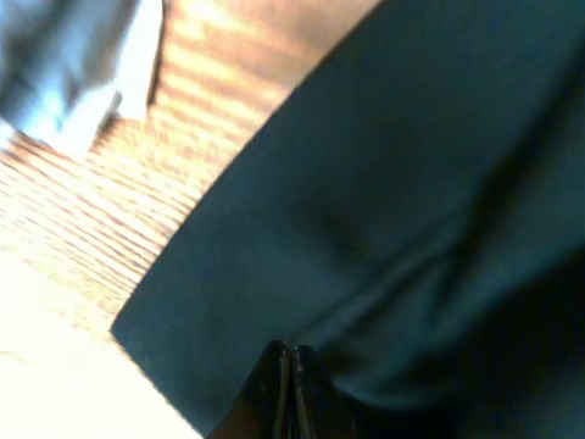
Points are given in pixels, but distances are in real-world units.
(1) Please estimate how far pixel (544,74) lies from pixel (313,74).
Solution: Around 0.062 m
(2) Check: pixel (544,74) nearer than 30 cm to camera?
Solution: Yes
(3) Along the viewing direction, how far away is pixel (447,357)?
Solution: Around 0.133 m
